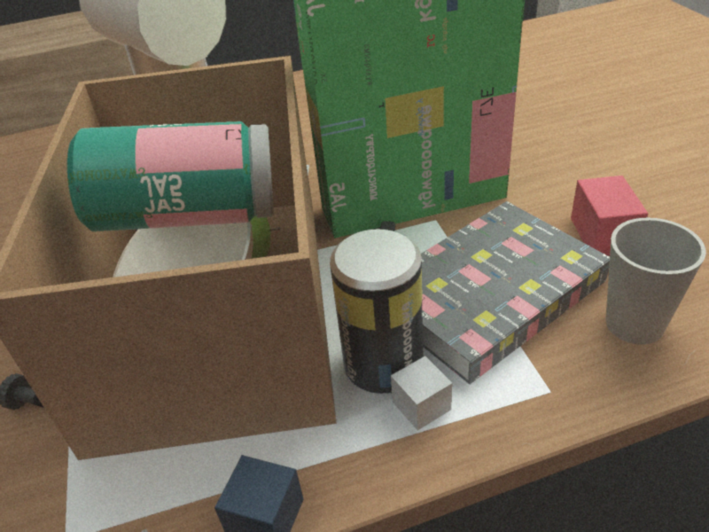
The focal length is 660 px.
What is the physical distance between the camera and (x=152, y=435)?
1.627 ft

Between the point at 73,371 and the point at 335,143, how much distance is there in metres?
0.305

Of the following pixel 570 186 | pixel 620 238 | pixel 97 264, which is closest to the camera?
pixel 620 238

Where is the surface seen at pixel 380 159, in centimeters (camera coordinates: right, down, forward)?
(2.5, -10.3, 63.9)

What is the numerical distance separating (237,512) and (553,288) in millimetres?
316

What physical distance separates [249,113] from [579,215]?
34.2 cm

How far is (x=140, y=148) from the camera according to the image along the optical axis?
1.563ft

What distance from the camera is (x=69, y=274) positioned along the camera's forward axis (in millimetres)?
521

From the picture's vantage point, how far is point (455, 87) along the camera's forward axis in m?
0.611

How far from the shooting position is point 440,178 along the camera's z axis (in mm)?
673

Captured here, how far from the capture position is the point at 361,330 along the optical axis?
18.90 inches

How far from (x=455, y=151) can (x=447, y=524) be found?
0.809 m

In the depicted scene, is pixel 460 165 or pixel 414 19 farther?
pixel 460 165

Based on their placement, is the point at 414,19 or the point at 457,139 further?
the point at 457,139

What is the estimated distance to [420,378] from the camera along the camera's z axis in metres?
0.497

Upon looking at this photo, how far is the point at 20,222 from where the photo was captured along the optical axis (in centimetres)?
45.2

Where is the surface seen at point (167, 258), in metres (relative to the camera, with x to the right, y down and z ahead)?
(-0.173, -0.007, 0.610)
